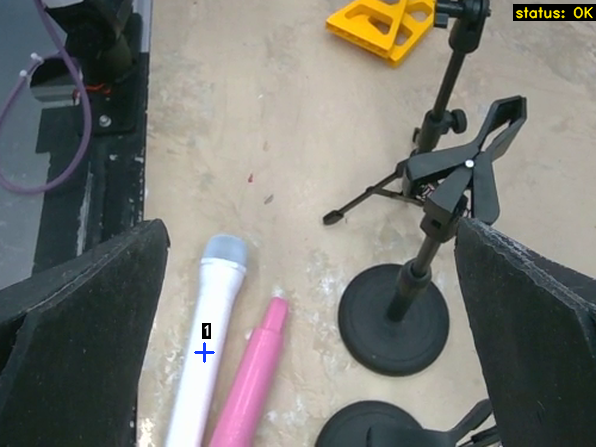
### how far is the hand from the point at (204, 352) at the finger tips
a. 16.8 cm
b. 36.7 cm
b. 36.7 cm

